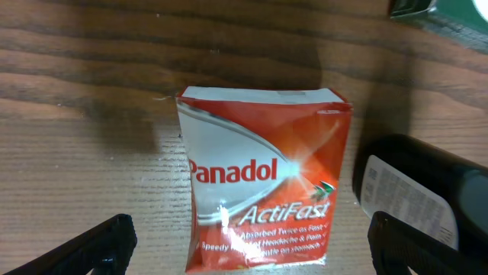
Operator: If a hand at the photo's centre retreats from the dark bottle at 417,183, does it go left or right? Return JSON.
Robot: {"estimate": "left"}
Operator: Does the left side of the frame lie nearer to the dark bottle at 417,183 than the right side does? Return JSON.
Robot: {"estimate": "no"}
